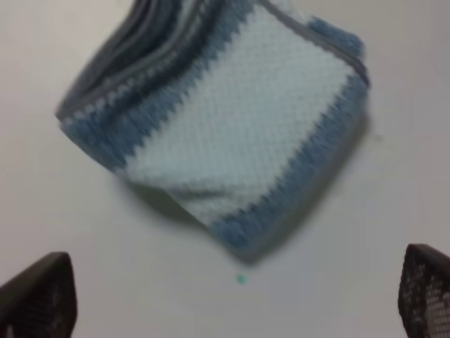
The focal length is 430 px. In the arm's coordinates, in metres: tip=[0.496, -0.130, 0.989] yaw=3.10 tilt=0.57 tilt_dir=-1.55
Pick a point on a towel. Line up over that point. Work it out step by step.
Towel: at (218, 120)
Going straight down, the gripper lands at: (229, 255)
Offset right in the image ~ -0.009 m
Offset up in the image ~ 0.097 m
Image right, in the arm's axes = (cos(yaw), sin(yaw)) = (cos(3.10), sin(3.10)) = (-0.999, 0.042)
Image up, in the arm's axes = (-sin(yaw), cos(yaw)) = (-0.042, -0.999)
Move = offset right * image right + offset up * image up = -0.009 * (-0.999, 0.042) + 0.097 * (-0.042, -0.999) = (0.005, -0.097) m
New position = tip + move = (0.496, -0.130) + (0.005, -0.097) = (0.501, -0.227) m
Length of the move = sqrt(0.005**2 + (-0.097)**2) = 0.097 m
Lined up before moving (within 0.02 m)? 0.097 >= 0.02, so no
